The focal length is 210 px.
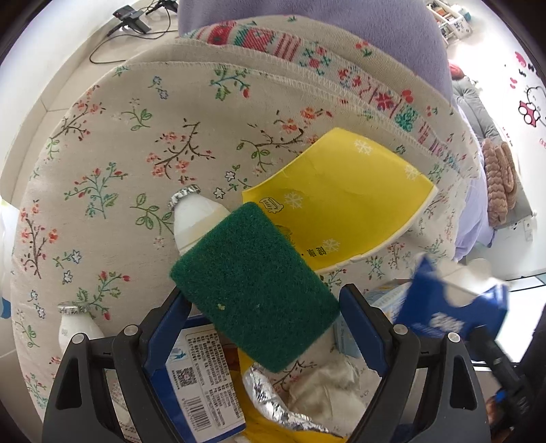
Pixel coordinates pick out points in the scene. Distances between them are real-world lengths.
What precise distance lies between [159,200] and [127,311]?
9.1cm

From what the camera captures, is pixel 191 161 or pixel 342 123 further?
pixel 191 161

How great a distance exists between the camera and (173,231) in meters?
0.149

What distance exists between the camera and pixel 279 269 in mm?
99

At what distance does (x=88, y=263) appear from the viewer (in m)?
0.114

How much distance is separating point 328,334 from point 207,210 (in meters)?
0.171

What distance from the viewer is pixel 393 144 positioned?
13.6 centimetres

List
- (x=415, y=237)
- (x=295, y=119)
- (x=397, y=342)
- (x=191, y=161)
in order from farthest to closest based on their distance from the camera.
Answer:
(x=415, y=237), (x=191, y=161), (x=295, y=119), (x=397, y=342)

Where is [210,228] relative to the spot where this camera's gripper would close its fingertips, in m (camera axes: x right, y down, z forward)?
(-0.037, -0.035, 0.003)

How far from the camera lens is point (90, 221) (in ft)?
0.391

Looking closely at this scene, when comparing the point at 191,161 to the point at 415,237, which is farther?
the point at 415,237

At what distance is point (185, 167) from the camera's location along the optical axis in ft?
0.525

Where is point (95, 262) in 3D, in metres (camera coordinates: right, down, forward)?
(-0.129, 0.025, 0.117)

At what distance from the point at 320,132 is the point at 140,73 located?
156 mm

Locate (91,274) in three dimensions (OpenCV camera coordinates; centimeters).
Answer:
(-13.2, 3.4, 11.4)

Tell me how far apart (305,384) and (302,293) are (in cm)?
13.3

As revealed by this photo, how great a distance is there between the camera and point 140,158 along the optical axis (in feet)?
0.469

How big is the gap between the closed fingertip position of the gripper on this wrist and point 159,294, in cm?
8.1

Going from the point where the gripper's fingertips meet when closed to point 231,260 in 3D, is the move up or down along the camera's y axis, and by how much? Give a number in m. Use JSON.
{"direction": "up", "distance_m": 0.020}

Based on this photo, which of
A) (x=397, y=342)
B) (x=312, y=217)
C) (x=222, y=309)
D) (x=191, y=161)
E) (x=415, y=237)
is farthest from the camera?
(x=415, y=237)

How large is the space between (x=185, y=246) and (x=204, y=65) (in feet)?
0.432

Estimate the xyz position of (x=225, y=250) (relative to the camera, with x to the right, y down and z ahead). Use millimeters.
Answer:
(-19, 10, 95)

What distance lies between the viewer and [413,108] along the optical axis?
113mm

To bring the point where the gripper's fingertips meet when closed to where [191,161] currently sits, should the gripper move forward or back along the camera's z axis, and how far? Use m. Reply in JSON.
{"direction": "forward", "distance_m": 0.032}

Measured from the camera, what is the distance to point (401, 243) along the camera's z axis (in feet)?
0.900

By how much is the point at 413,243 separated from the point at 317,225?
0.746 ft

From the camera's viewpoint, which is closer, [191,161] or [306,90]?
[306,90]
